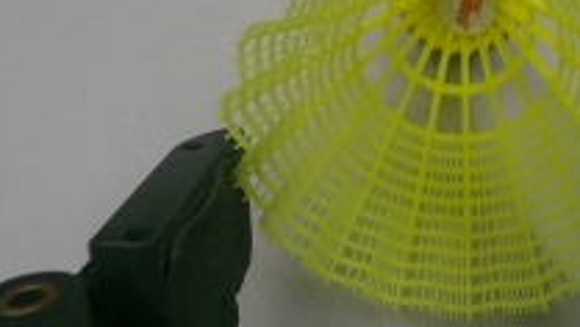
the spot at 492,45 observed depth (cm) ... 11.8
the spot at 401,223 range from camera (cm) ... 9.8
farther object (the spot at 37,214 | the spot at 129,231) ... spot at 37,214
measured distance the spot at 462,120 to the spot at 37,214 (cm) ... 8.7
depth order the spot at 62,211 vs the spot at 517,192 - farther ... spot at 62,211
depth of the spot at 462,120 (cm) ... 11.3
